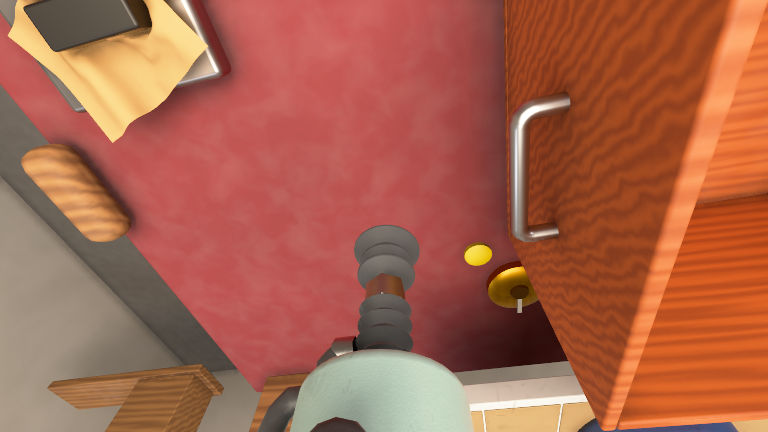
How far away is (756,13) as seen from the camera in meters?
0.110

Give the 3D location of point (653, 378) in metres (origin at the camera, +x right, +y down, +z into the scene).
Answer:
(0.243, 0.147, 0.294)

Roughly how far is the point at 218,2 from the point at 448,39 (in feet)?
0.825

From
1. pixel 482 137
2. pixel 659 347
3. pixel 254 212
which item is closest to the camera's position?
pixel 659 347

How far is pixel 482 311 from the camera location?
0.614 meters

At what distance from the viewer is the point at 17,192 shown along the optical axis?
4.526 ft

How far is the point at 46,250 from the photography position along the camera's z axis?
145.1cm

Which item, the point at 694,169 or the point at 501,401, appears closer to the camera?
the point at 694,169

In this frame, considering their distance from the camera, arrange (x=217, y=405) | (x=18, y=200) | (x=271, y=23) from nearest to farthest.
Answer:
(x=271, y=23)
(x=18, y=200)
(x=217, y=405)

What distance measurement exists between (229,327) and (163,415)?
2.282ft

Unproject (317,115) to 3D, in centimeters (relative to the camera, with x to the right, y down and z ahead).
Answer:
(-8.4, -12.8, 41.4)

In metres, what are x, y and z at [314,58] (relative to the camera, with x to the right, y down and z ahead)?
(-0.080, -0.182, 0.377)

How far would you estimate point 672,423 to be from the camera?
0.269 meters

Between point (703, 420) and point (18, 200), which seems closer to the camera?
point (703, 420)

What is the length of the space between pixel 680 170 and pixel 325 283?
517 mm

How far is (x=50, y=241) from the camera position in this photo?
1.472 metres

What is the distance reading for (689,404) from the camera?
27.3cm

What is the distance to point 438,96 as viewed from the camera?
39.8cm

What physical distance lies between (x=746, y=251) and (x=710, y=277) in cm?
6.7

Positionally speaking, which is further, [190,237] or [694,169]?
[190,237]

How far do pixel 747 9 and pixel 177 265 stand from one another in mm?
681

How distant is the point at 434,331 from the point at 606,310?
45.1 cm

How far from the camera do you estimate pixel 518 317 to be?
621mm
